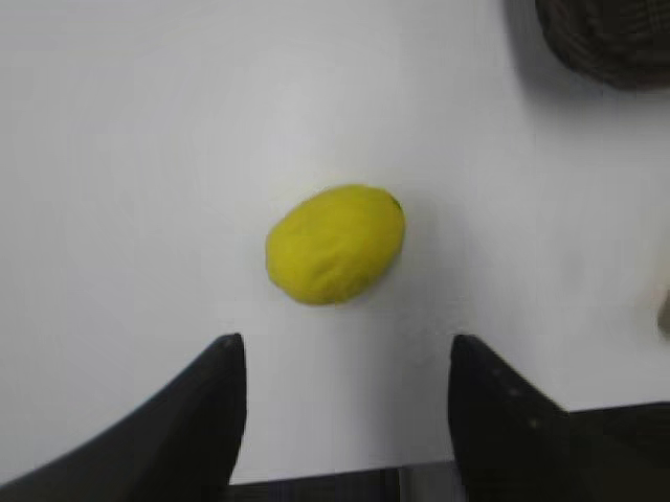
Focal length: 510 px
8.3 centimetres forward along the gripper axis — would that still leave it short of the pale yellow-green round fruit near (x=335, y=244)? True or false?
true
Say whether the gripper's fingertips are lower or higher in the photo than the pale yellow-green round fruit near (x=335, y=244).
lower
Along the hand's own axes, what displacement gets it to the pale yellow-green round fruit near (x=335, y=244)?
left 0.5 centimetres, then down 3.0 centimetres, then forward 16.0 centimetres
